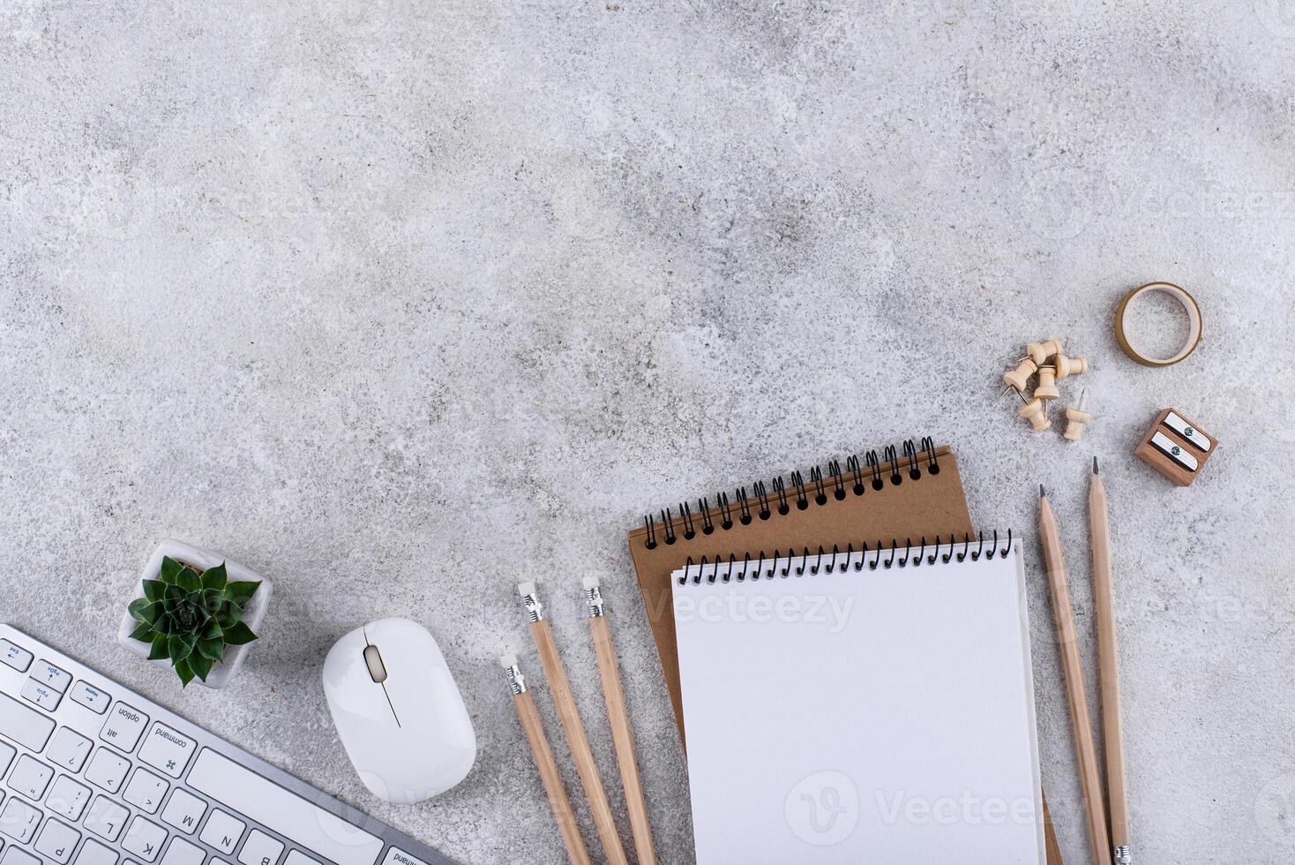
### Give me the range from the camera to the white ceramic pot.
17.7in

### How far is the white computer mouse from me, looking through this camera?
17.3in

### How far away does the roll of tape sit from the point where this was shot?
18.7in

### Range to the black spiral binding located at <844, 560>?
18.3in

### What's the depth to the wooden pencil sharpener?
18.6in

